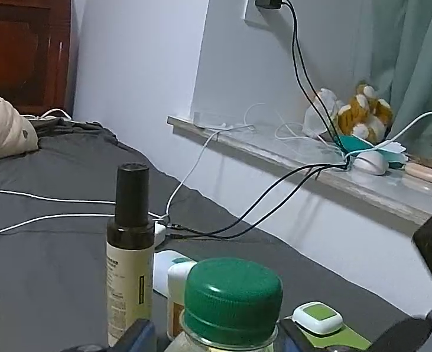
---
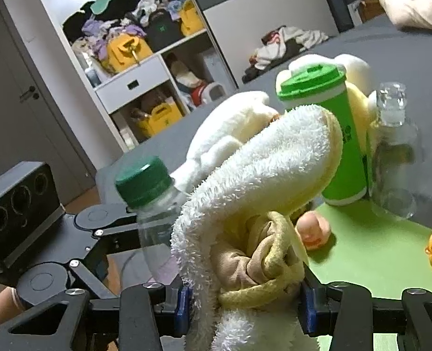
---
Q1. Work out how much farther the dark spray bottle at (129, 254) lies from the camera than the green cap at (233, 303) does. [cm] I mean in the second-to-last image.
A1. 26.4 cm

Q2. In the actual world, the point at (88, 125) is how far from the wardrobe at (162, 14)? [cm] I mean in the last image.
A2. 101.5 cm

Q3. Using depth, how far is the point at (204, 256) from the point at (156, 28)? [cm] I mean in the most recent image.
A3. 245.7 cm

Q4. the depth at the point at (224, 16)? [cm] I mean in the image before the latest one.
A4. 112.2 cm

